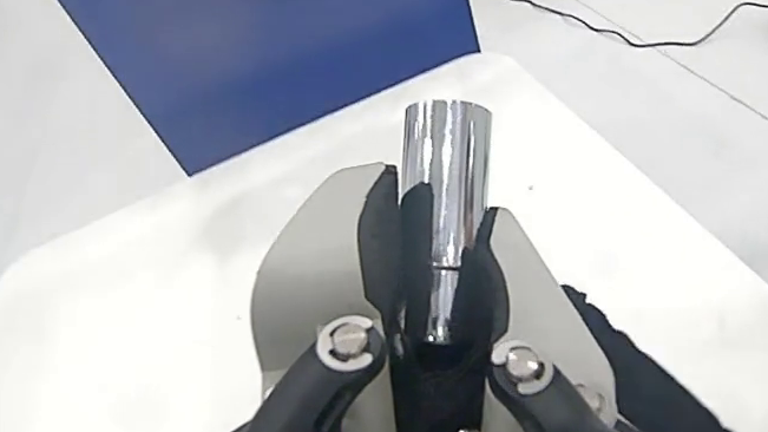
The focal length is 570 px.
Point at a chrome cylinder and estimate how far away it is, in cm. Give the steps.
Position in the image: (441, 204)
Edge pixels: (436, 342), (447, 101)
Size in pixels = √((447 - 436)² + (342 - 101)²) = 241 px
Physical size ≈ 5.5 cm
Distance from the camera = focal length · physical size / size in pixels = 570 · 5.5 / 241 = 13.0 cm
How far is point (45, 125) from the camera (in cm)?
220.7
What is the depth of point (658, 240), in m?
0.399
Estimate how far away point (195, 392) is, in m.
0.413
